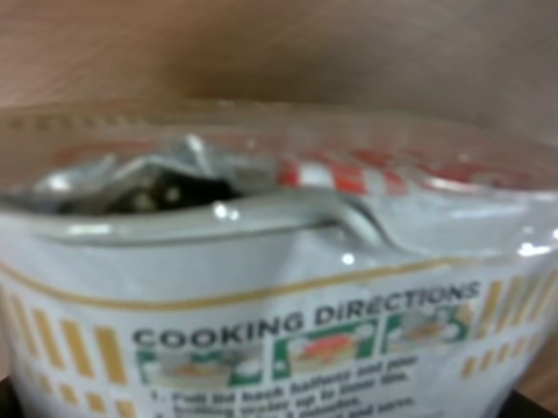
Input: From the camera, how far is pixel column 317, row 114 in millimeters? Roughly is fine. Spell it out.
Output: one hundred thirty-nine millimetres
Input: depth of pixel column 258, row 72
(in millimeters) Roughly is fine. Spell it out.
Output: one hundred twenty-seven millimetres
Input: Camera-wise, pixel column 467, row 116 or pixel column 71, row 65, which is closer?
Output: pixel column 71, row 65
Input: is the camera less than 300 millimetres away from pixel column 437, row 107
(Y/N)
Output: Y
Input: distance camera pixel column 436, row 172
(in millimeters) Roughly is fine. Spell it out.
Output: one hundred forty-eight millimetres
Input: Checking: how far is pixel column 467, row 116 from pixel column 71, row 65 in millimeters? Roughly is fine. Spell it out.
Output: one hundred forty-six millimetres
